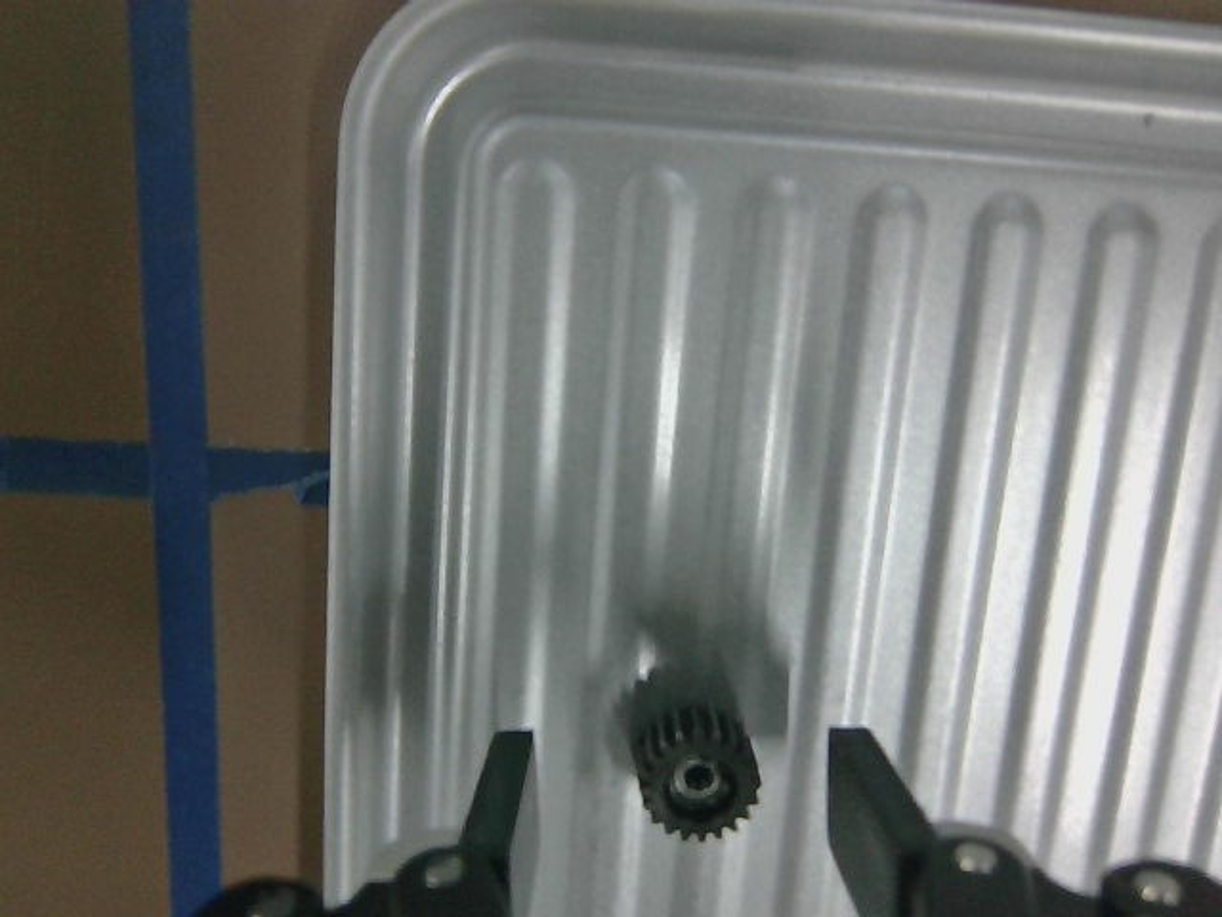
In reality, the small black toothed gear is 2.1 centimetres wide.
